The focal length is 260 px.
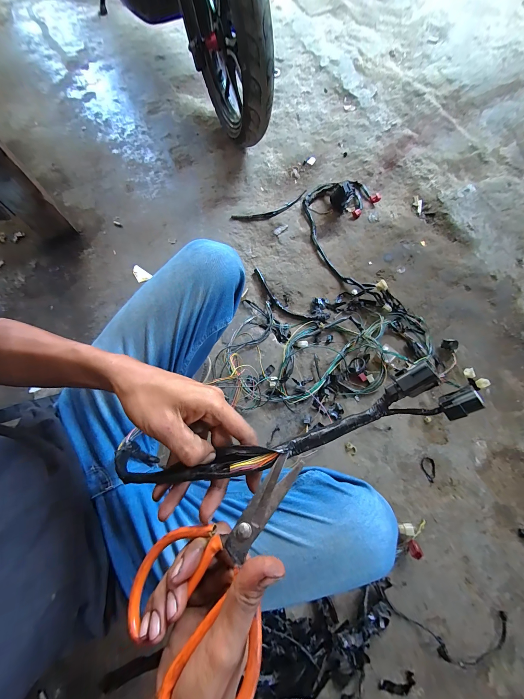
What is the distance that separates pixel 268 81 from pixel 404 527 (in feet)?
3.631

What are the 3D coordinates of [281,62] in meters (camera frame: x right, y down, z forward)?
(0.078, -1.153, 1.051)

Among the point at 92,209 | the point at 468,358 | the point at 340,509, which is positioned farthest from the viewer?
the point at 92,209

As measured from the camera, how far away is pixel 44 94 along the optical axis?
40.31 inches

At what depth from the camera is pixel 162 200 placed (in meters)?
0.878

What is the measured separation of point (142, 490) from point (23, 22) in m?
2.060

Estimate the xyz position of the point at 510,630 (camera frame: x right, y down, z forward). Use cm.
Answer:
(53.5, 60.5, 56.3)

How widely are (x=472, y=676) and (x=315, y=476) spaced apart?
65.0cm

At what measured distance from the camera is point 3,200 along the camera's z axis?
0.662m

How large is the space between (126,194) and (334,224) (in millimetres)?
708

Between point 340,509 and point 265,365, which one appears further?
point 265,365

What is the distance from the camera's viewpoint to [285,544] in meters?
0.305

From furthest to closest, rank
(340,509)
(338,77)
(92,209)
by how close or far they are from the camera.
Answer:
(338,77) > (92,209) > (340,509)

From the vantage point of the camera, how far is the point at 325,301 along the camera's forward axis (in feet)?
2.579

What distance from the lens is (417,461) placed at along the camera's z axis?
0.652 meters

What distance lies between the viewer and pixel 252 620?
174mm

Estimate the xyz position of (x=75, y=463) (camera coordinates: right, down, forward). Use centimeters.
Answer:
(-26.5, 16.3, 37.2)

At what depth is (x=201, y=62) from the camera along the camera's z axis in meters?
0.764

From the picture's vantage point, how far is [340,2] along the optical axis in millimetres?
1171

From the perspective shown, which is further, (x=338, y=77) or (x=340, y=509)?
(x=338, y=77)

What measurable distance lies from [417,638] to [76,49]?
222.9 centimetres

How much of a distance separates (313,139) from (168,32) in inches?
31.65
